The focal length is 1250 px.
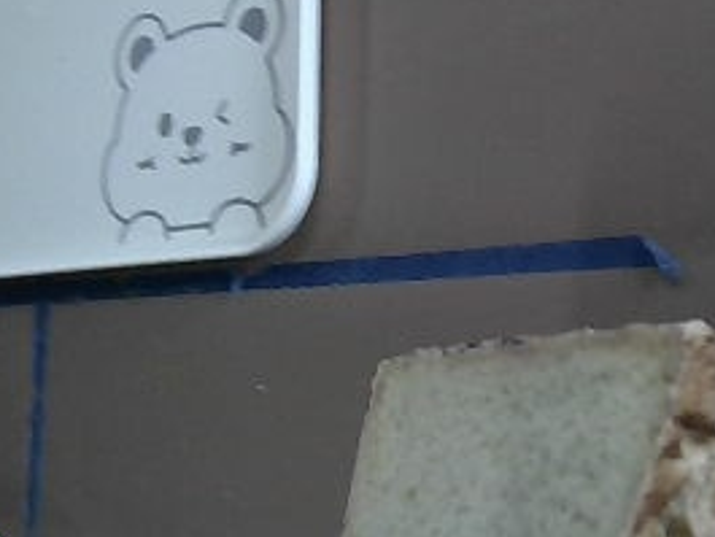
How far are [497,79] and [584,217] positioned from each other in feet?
0.202

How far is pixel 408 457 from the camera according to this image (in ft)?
0.591

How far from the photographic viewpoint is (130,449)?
0.530 meters

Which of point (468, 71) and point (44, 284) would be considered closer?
point (468, 71)

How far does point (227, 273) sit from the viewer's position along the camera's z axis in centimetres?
50.3

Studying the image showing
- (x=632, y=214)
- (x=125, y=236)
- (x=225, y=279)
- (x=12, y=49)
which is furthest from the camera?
(x=12, y=49)

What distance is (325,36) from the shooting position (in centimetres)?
48.1

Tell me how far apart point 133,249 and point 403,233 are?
0.145 metres

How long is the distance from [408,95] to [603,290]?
11.0 centimetres

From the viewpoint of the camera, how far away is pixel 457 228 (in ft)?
1.412

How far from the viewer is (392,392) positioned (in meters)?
0.188

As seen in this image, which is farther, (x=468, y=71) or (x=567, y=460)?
(x=468, y=71)

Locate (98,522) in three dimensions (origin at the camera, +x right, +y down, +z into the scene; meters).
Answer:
(-0.108, 0.107, 0.537)

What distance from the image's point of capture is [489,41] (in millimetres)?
430

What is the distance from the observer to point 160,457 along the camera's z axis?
1.694 feet

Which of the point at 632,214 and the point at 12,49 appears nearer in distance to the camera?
the point at 632,214

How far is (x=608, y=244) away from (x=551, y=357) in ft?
0.748

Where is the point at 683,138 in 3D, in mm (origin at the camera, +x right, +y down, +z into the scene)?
(100, -40, 377)

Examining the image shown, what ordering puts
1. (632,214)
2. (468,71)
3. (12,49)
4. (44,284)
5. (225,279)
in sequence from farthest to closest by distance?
(12,49) > (44,284) > (225,279) > (468,71) > (632,214)

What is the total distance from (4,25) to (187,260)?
0.638 feet

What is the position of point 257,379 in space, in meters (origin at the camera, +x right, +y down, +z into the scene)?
(-0.038, 0.043, 0.485)

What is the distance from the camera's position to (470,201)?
427 mm
